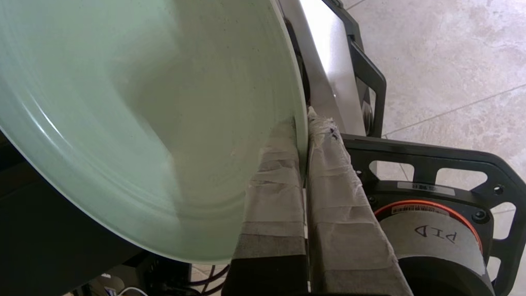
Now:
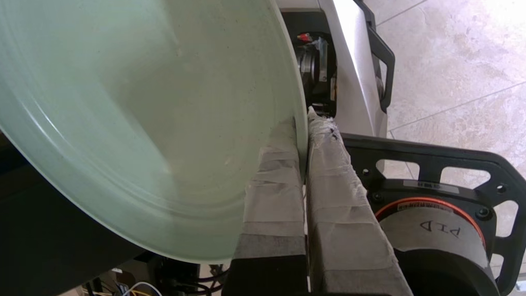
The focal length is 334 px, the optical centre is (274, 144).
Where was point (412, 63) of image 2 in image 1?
[413, 47]
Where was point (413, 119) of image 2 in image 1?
[415, 120]
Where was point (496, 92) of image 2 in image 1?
[524, 85]
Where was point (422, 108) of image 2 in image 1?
[427, 106]
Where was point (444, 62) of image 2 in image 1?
[456, 46]
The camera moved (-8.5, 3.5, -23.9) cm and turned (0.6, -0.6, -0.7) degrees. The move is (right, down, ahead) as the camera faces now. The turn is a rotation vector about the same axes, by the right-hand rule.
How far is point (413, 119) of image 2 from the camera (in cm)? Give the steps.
Match in image 1: (415, 120)
Lens distortion: small
Corrected for the turn = (415, 120) rotated by (-0.6, 0.6, 0.7) degrees = (419, 125)
Parallax in x = 419 - 413 = 6 px, too small to triangulate
Estimated depth ≈ 107.9 cm
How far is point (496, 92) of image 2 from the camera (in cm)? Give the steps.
Match in image 1: (524, 85)
Lens distortion: small
Corrected for the turn = (524, 85) rotated by (-0.6, 0.6, 0.7) degrees = (530, 91)
Parallax in x = 530 - 496 = 34 px
Pixels from centre = 530 - 274 = 256 px
Depth = (focal length × move right - pixels from centre × move ahead) / parallax = (334 × (-8.5) - 256 × (-23.9)) / 34 = (-2839 - (-6118.4)) / 34 = 3279.4 / 34 = 96.5 cm
